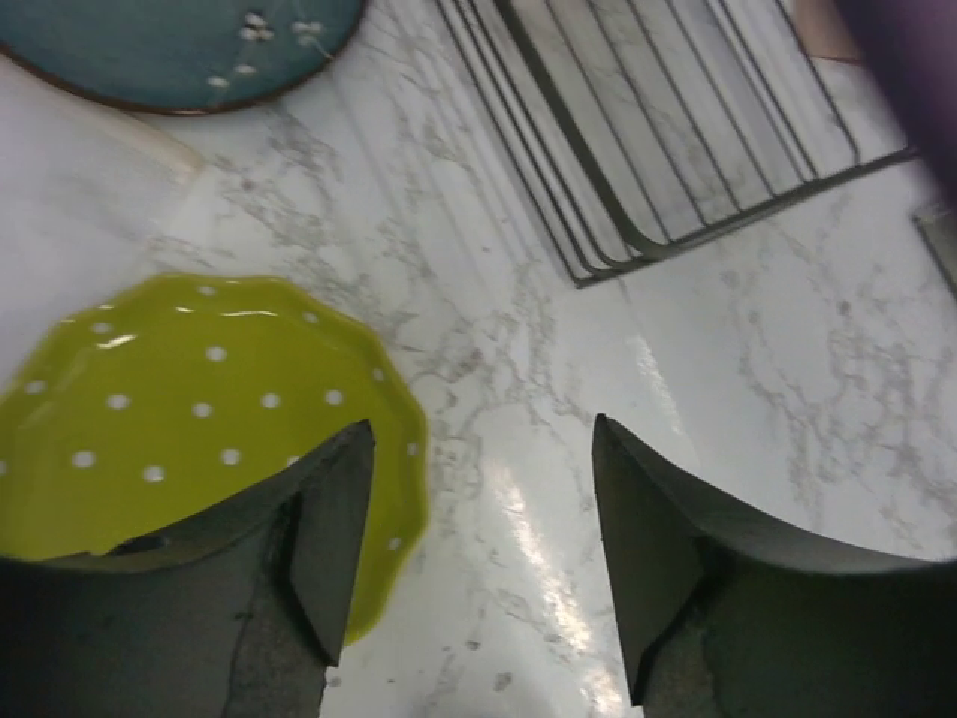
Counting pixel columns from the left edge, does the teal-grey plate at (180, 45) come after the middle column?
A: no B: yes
A

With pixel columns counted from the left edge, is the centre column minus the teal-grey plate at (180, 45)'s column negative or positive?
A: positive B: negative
A

